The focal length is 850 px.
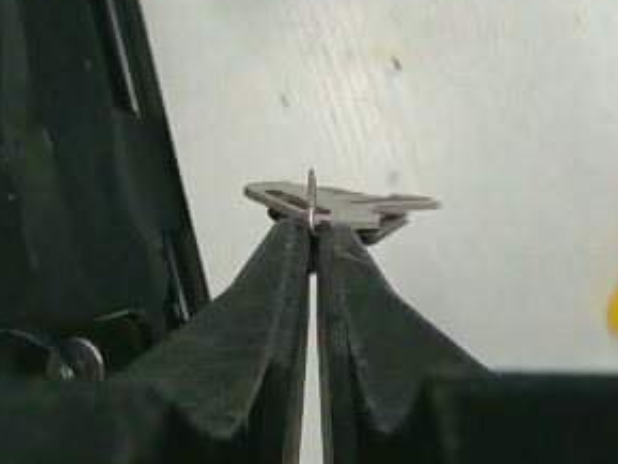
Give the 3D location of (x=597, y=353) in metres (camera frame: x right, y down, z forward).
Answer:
(0.109, 0.045, 0.320)

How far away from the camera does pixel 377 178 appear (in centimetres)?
34.5

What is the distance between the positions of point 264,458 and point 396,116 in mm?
278

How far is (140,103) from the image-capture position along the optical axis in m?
0.39

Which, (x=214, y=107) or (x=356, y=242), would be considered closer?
(x=356, y=242)

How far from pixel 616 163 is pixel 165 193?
19.4cm

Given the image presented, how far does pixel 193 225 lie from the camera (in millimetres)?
379

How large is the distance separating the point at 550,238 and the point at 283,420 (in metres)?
0.25

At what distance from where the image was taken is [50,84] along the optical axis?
0.40 meters

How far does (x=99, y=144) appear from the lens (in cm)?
39.0

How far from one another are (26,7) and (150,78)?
7.4 cm

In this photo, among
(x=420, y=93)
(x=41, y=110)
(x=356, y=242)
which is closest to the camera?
(x=356, y=242)

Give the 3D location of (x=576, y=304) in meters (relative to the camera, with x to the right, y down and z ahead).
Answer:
(0.101, 0.027, 0.321)

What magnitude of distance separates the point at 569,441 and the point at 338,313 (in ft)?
0.23

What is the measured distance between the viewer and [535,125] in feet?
1.05

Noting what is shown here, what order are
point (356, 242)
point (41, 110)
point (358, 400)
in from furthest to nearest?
point (41, 110)
point (356, 242)
point (358, 400)

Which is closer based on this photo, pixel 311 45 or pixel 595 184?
pixel 595 184

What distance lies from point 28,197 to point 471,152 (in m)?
0.21

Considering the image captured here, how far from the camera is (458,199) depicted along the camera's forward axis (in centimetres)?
33.4

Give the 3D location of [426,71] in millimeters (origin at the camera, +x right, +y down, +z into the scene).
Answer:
(47, -65, 334)

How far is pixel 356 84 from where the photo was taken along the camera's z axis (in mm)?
345

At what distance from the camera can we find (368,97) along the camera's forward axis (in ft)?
1.13
